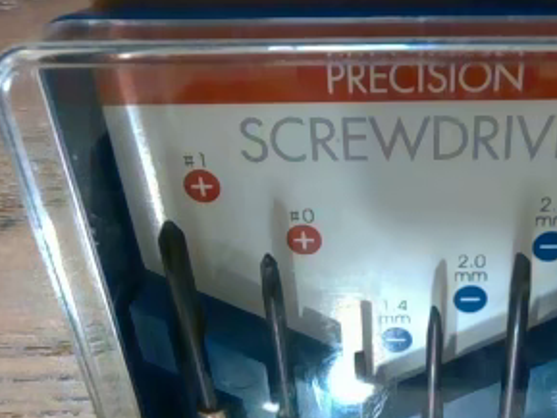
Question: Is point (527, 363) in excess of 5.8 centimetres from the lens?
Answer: yes

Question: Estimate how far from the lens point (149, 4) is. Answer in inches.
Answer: That's 2.8 inches.

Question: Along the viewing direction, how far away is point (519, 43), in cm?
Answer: 5.8 centimetres.

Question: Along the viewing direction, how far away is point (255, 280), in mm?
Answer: Somewhere near 77 millimetres.

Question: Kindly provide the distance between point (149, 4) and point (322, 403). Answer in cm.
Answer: They're about 5.2 centimetres apart.

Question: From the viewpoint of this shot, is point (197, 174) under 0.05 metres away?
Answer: no

